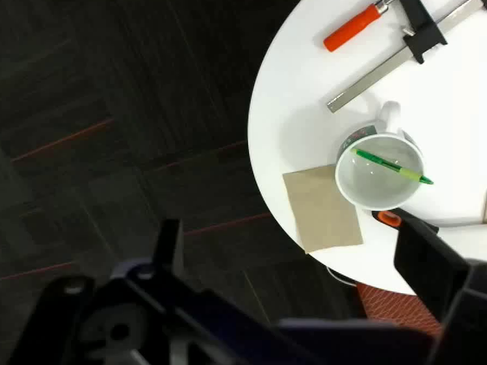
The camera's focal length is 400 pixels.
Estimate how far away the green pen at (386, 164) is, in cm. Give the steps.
True size ≈ 12.3 cm
Edges: (352, 150), (432, 184)
Size in the image = √((432 - 352)² + (184 - 150)²) = 87 px
Depth = focal length × true size / size in the image = 400 × 12.3 / 87 = 56.6 cm
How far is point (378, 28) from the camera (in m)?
0.564
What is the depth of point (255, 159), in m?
0.707
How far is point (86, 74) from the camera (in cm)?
150.1
